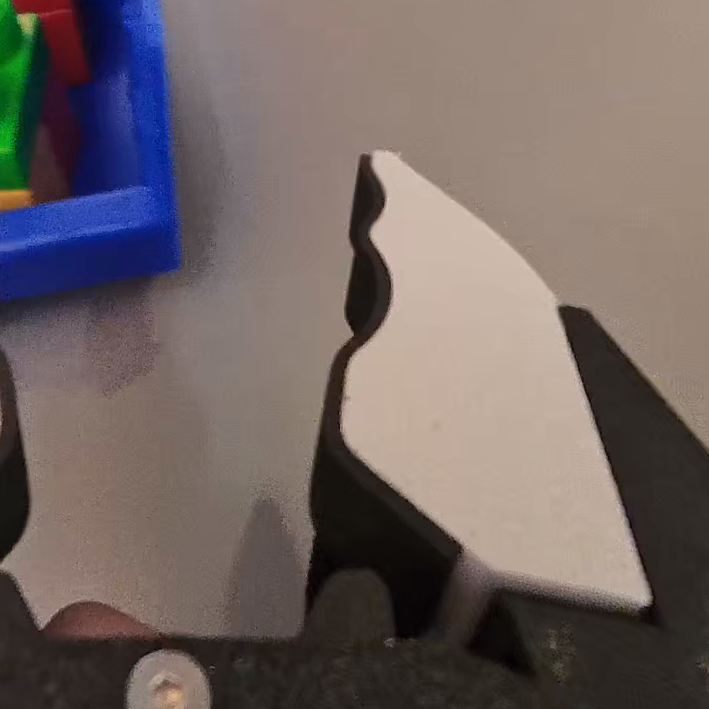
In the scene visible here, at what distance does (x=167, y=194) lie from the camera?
0.581 feet

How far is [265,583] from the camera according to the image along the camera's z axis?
0.650 ft

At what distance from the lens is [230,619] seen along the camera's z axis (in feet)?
0.635

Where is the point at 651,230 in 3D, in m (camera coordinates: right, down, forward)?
(0.093, -0.044, 0.257)

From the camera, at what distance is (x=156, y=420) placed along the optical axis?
21.2cm

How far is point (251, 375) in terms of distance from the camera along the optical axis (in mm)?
221

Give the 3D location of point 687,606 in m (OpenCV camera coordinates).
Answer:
(0.025, 0.019, 0.072)

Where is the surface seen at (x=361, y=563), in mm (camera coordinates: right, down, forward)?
(-1, 21, 81)

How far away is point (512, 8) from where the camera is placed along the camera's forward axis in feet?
1.003

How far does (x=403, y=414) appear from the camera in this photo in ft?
0.266

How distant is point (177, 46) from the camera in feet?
0.929

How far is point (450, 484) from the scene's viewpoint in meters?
0.076
